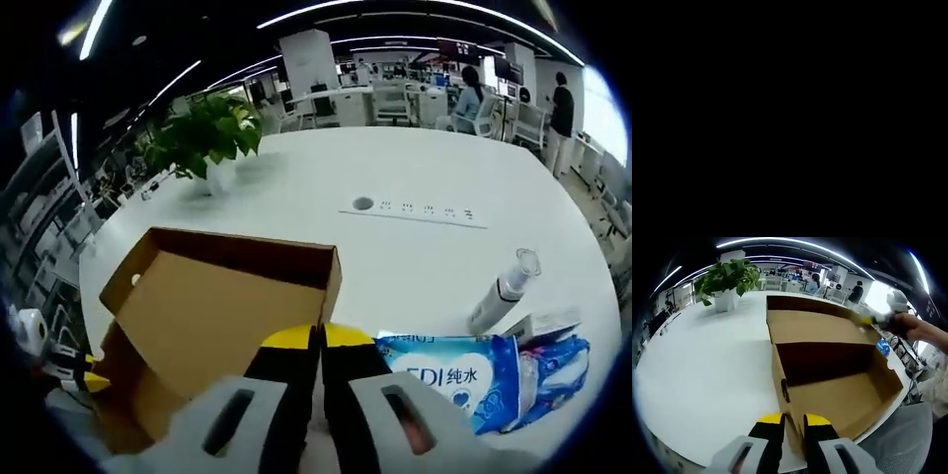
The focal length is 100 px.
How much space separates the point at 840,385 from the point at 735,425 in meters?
0.228

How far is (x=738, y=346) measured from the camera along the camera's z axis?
0.259m

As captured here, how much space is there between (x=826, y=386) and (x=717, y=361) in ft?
0.881

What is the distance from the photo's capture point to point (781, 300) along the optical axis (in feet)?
0.750

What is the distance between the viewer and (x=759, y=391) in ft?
0.625

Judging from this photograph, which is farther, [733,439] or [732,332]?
[732,332]

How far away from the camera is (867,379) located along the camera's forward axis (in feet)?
0.811

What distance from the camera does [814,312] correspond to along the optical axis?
26.2 cm

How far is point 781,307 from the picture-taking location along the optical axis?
242 mm

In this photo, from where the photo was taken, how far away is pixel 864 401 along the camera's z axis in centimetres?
19.8

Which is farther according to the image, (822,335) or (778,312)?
(778,312)

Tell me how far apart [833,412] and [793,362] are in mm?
122

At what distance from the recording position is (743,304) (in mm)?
482

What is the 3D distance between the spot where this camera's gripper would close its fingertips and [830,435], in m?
0.067

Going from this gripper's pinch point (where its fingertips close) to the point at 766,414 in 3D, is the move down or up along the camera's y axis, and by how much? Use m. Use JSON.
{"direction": "down", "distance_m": 0.036}

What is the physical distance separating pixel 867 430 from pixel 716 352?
438mm

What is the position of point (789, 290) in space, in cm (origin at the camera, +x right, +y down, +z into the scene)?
(-15.1, -214.6, 238.2)

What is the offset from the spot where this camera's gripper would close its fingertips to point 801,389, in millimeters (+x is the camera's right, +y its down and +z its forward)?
(17, -4, 73)

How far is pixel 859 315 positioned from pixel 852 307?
346.1cm

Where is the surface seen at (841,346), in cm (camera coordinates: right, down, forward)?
(9.3, -3.9, 18.9)

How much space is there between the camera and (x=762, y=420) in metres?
0.086

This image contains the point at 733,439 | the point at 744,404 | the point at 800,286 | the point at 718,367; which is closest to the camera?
the point at 733,439

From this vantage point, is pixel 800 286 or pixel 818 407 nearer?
pixel 818 407

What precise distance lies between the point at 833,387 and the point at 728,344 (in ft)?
0.996

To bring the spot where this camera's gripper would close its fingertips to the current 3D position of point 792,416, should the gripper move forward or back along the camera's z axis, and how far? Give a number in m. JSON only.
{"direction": "back", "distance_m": 0.028}

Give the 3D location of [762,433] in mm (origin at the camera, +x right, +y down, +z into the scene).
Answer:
(-26, 54, 67)

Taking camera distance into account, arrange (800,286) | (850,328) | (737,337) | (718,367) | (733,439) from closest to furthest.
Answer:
(733,439), (718,367), (850,328), (737,337), (800,286)
